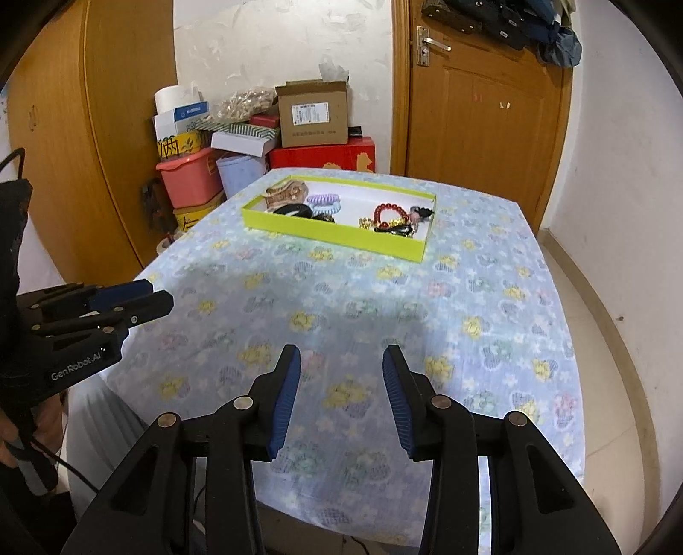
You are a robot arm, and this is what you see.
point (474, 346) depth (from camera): 224 millimetres.
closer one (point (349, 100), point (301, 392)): Point (301, 392).
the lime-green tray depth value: 339 millimetres.
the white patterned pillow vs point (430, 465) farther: Not in view.
